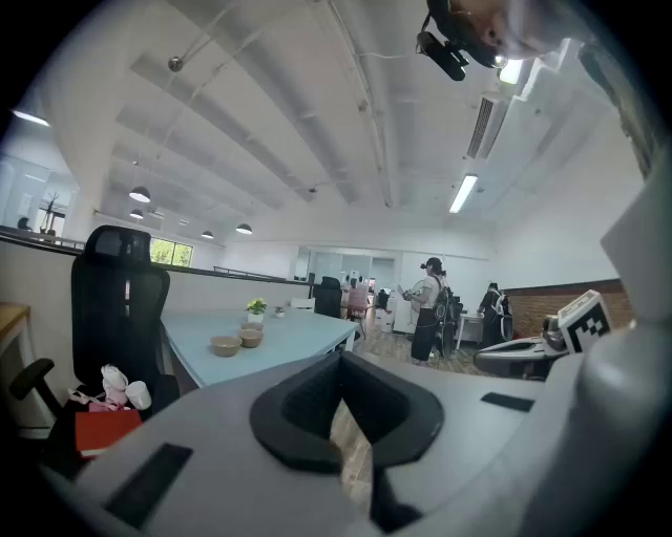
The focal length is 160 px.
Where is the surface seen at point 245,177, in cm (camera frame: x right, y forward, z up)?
(-262.9, 370.2, 261.1)

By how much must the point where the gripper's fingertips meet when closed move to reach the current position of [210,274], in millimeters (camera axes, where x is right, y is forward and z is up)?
(-854, 769, 27)

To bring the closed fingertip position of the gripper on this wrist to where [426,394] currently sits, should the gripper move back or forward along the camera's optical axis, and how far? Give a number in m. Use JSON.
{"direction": "back", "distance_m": 0.057}

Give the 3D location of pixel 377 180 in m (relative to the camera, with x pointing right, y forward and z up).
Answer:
(0.912, 3.377, 2.107)

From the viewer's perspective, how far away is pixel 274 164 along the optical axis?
331.3cm

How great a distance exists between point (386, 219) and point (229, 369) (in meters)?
4.356

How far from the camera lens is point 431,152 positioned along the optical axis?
7.043 ft

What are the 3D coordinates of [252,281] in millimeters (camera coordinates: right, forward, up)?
(-715, 1218, -95)

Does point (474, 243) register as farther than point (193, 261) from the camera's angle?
No

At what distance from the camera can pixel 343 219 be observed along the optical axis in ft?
14.773

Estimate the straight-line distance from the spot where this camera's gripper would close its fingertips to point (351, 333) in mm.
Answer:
1133

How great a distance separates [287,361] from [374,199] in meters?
4.549

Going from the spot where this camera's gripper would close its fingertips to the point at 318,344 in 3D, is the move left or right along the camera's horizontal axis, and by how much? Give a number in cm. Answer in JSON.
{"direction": "left", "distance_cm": 10.8}

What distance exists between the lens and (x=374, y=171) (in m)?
3.100

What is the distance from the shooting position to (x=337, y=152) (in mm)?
2781

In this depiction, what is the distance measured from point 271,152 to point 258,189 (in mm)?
1563

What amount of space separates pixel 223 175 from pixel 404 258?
209.30 inches

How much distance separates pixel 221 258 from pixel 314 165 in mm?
4607

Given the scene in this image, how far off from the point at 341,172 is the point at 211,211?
15.510 feet

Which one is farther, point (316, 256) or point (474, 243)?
point (316, 256)

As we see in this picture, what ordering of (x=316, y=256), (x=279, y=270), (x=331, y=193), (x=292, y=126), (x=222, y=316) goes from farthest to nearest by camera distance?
1. (x=316, y=256)
2. (x=279, y=270)
3. (x=331, y=193)
4. (x=292, y=126)
5. (x=222, y=316)

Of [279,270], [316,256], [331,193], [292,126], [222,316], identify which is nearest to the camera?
[222,316]

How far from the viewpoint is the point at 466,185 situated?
6.329 ft

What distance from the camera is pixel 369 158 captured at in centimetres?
277.0

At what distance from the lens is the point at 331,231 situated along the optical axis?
4591mm

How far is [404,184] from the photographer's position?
3.206 m

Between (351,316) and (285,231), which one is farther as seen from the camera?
(285,231)
